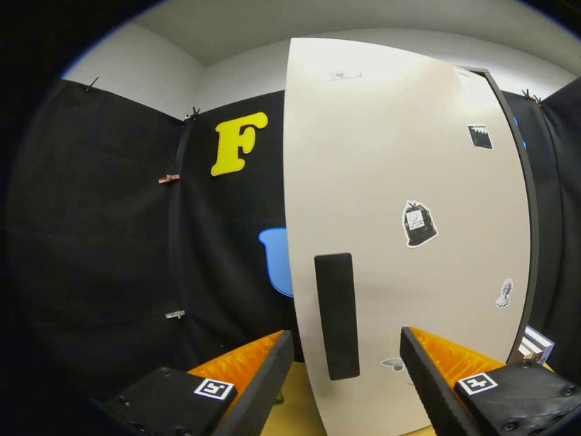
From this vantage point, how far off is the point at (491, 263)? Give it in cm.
Somewhere near 20.0 cm.
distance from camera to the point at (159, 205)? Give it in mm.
Close to 905 mm.
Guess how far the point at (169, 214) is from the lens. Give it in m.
About 0.943 m.
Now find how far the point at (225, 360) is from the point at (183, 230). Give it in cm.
It comes to 94.5 cm.
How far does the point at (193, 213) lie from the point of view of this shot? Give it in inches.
Roughly 36.8 in from the viewpoint.
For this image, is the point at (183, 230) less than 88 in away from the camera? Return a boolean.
True
